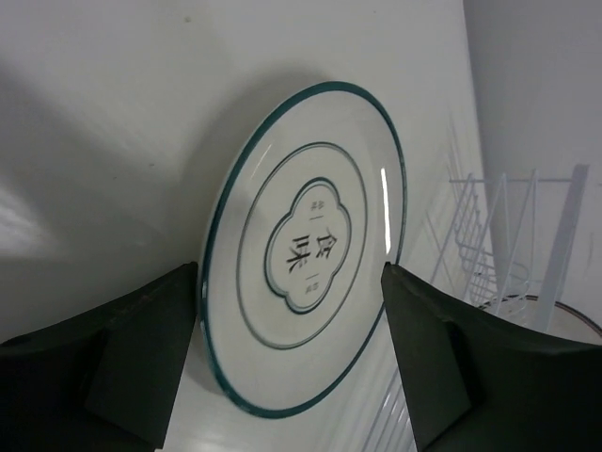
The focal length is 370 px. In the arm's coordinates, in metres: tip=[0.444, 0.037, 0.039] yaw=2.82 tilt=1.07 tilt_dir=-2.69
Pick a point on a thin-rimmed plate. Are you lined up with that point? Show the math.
Thin-rimmed plate: pixel (308, 223)
Where the gripper would land if it went straight down: (242, 260)
Error right in the image: about 0.048 m
Error up in the image: about 0.009 m
Image right, in the arm's axes = (cos(yaw), sin(yaw)) = (cos(2.82), sin(2.82)) = (-0.949, 0.316)
Image up, in the arm's axes = (-sin(yaw), cos(yaw)) = (-0.316, -0.949)
Move = error right * image right + error up * image up = 0.048 * (-0.949, 0.316) + 0.009 * (-0.316, -0.949) = (-0.048, 0.007) m
Goal = tip + move = (0.444, 0.037) + (-0.048, 0.007) = (0.396, 0.044) m
Length of the move = sqrt((-0.048)^2 + 0.007^2) = 0.049 m
Lined up (within 0.02 m)? 0.049 >= 0.02, so no
